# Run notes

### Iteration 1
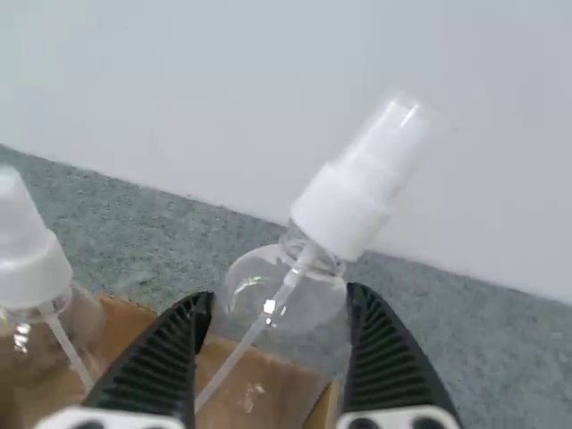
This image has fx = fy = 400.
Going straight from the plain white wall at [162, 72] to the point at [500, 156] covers 0.259 m.
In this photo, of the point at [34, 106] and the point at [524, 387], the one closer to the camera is the point at [524, 387].

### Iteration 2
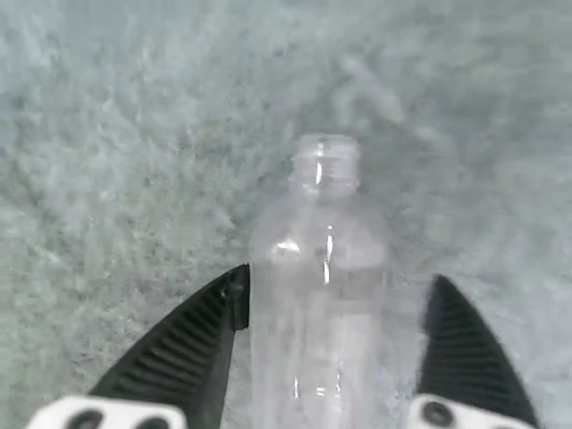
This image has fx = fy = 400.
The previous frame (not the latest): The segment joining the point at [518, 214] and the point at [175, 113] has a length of 0.280 m.
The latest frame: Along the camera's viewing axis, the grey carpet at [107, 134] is 0.128 m out.
